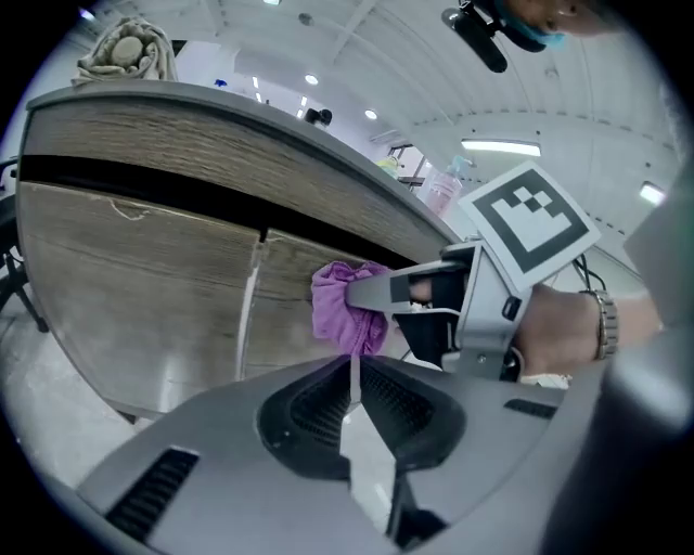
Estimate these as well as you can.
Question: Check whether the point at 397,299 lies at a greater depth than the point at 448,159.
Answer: no

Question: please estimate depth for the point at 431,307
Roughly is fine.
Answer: approx. 105mm

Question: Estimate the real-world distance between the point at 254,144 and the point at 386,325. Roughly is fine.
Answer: approx. 195mm

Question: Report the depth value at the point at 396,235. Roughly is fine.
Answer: approx. 179mm

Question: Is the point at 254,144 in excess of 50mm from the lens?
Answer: yes

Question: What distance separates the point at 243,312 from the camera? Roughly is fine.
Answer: approx. 157mm

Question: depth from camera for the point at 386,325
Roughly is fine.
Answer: approx. 163mm

